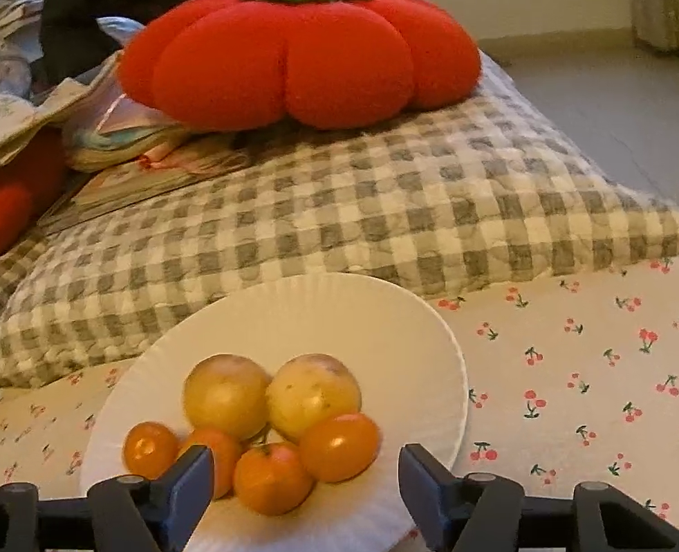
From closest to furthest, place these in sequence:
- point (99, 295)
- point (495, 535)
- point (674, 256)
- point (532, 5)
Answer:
point (495, 535), point (674, 256), point (99, 295), point (532, 5)

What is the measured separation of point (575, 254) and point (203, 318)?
25.6 centimetres

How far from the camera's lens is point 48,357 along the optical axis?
0.389 meters

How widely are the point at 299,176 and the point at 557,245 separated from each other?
20.4cm

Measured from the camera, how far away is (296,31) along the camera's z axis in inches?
15.99

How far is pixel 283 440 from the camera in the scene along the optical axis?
0.268 meters

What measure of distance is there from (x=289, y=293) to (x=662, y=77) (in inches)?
76.10

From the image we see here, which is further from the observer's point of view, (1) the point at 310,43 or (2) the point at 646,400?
(1) the point at 310,43

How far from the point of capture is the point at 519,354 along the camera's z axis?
29.0cm

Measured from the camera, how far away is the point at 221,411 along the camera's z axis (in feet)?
0.855

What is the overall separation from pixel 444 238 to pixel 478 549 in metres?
0.284

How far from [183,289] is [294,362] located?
142 millimetres

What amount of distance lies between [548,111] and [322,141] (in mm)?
1339

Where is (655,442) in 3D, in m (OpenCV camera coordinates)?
(0.165, 0.080, 0.219)

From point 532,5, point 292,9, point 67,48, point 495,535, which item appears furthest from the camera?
point 532,5

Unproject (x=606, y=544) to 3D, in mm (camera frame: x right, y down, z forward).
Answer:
(41, 39, 62)

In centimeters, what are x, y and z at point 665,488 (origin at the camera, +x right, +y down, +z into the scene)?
(16.2, 9.7, 19.8)

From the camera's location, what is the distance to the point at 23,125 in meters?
0.491

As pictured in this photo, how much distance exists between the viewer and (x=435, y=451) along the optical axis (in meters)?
0.209

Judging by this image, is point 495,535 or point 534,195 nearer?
point 495,535

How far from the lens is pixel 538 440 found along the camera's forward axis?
0.244 metres

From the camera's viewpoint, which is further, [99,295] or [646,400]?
[99,295]

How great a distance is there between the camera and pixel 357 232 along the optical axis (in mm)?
351
